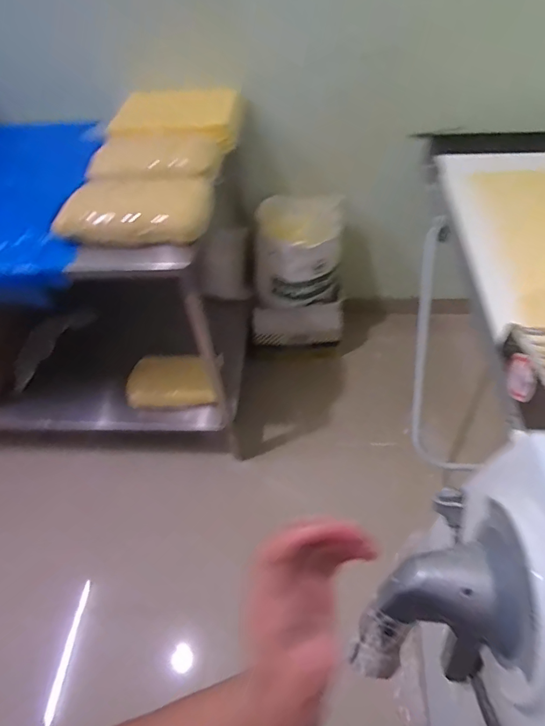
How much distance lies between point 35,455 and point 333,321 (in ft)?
4.47

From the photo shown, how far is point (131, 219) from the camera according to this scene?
38.15 inches

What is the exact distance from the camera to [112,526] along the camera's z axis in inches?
75.95

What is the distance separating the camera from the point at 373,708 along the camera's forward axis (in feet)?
3.67

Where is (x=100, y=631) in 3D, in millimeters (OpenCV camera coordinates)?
(-765, 1196, 1887)

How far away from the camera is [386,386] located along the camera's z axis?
188.4cm

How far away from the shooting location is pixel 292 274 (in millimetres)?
1554

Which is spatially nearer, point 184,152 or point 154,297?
point 184,152

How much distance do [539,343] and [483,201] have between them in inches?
21.41

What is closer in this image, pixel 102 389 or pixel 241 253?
pixel 102 389

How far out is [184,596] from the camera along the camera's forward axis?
1.95 meters

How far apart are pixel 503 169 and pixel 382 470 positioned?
1184 millimetres

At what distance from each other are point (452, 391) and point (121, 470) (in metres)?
1.42

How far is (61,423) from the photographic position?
159.7 centimetres

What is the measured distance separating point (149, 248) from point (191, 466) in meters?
1.01

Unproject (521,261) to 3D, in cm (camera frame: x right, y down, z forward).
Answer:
(53.9, -21.9, 91.6)

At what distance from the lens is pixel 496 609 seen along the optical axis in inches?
13.41

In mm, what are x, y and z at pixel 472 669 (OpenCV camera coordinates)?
(199, 306, 422)

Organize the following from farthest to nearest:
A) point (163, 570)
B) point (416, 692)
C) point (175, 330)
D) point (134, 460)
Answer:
point (163, 570), point (134, 460), point (175, 330), point (416, 692)

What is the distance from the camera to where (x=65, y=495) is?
1.86 m

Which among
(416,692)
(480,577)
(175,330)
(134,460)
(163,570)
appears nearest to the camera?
(480,577)

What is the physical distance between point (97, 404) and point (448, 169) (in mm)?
1382
